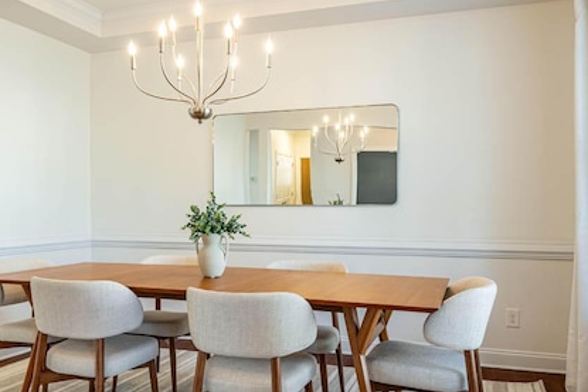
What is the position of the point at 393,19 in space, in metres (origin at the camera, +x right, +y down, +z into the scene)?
(0.70, -1.26, 4.25)

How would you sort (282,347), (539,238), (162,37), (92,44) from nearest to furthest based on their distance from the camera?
(282,347) < (162,37) < (539,238) < (92,44)

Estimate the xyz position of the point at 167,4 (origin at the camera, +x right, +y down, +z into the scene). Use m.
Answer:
(-0.95, -1.43, 4.28)

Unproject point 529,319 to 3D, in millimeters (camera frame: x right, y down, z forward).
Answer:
(1564, 829, 3975)

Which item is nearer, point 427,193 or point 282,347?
point 282,347

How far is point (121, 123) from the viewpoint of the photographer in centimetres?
489

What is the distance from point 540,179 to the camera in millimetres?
3982

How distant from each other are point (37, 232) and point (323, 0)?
9.00 ft

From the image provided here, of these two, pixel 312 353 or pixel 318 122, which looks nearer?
pixel 312 353

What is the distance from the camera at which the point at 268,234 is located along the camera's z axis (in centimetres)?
451

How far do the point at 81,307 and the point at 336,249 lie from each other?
232 cm

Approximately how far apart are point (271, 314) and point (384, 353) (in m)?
0.69

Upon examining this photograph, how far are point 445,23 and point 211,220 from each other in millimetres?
2365

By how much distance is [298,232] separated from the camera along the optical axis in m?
4.44

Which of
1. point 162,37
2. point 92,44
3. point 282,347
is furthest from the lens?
point 92,44

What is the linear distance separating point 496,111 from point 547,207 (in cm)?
72

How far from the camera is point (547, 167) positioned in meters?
3.97

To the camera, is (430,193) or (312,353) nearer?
(312,353)

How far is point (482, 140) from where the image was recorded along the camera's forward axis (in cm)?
409

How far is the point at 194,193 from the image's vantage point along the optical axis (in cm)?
470

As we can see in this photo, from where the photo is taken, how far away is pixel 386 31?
4267 mm

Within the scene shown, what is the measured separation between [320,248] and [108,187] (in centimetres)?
198

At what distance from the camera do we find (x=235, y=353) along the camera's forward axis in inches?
84.2
